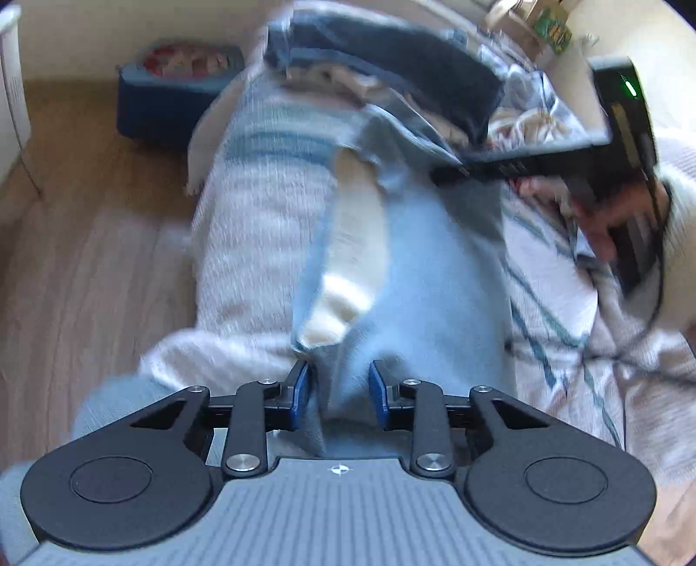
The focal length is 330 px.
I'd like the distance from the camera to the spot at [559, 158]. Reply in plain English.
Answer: It's 16.0 cm away.
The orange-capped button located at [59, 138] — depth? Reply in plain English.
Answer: I don't see an orange-capped button.
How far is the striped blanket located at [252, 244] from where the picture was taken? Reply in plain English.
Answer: About 23.6 cm.
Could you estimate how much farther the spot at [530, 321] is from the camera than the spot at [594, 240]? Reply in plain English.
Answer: 11.6 cm.
